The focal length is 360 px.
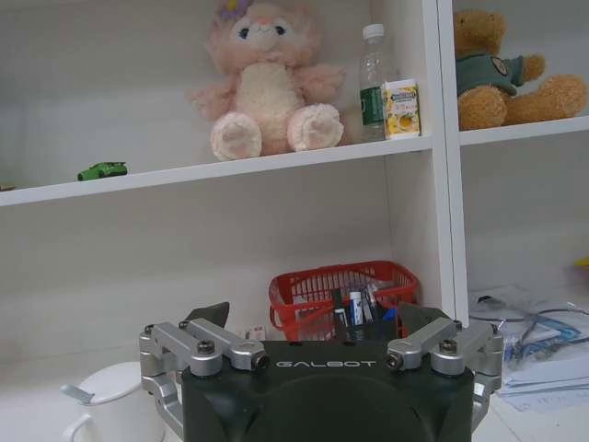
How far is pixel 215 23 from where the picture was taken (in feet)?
1.961

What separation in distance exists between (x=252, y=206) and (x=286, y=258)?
126mm

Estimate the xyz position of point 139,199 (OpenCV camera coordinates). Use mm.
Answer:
(-308, -55, 716)

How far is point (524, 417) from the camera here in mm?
430

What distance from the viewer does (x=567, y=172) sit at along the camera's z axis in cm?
73.1

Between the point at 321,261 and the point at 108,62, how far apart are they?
0.559m

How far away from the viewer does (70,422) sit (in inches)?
21.18

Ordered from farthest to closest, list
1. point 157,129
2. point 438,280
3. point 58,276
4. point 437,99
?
point 58,276 → point 157,129 → point 438,280 → point 437,99

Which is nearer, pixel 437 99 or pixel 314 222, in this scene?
pixel 437 99

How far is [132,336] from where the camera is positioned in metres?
0.763

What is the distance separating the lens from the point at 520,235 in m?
0.753

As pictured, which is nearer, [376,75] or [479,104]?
[479,104]

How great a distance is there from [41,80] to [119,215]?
285 mm

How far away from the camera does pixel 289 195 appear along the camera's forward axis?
722 mm

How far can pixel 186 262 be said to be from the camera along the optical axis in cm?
73.9

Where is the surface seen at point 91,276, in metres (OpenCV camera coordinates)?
(-0.417, 0.102, 0.739)

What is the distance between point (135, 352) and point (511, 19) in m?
0.983
